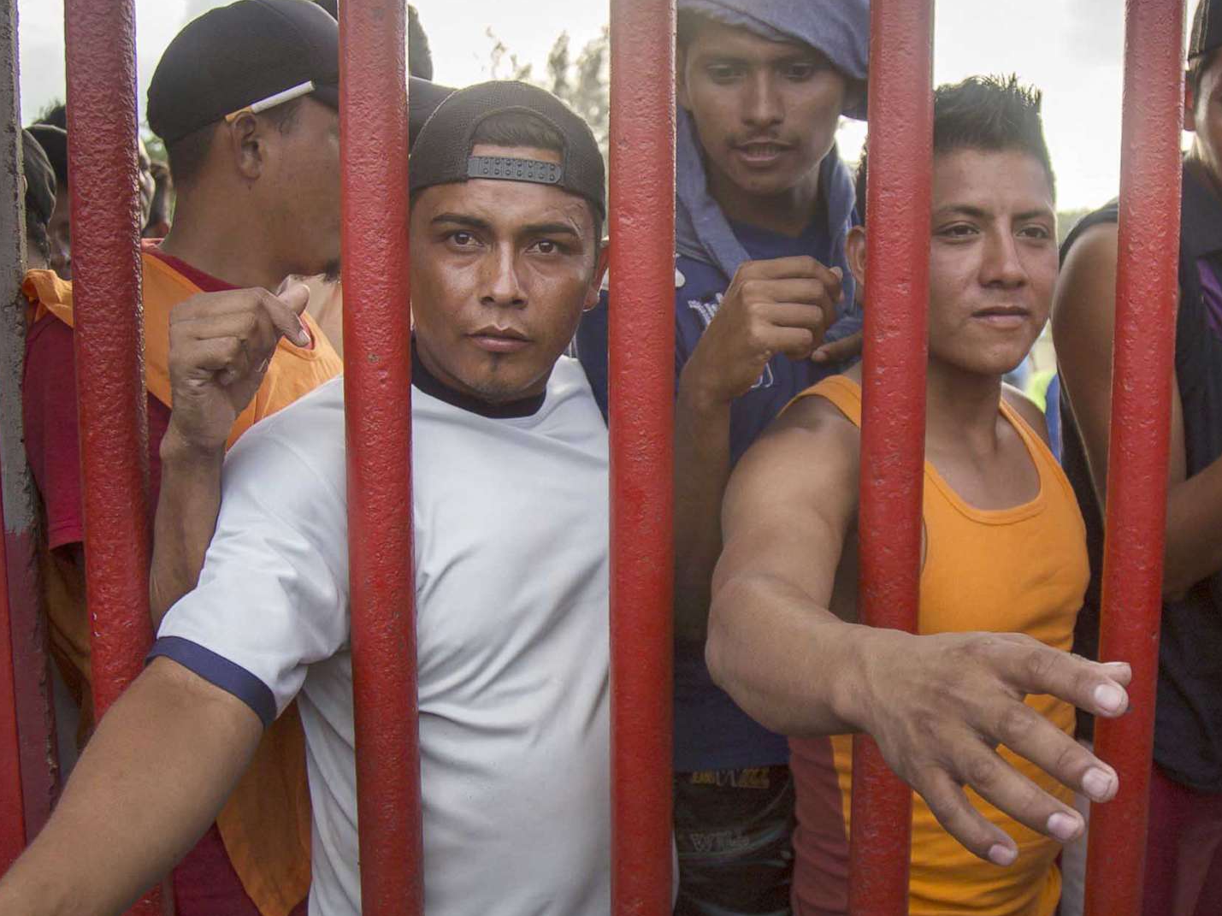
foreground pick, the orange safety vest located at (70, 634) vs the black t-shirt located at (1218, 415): the orange safety vest
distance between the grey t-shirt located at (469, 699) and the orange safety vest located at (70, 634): 1 ft
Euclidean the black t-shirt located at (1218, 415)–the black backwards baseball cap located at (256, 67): 3 ft
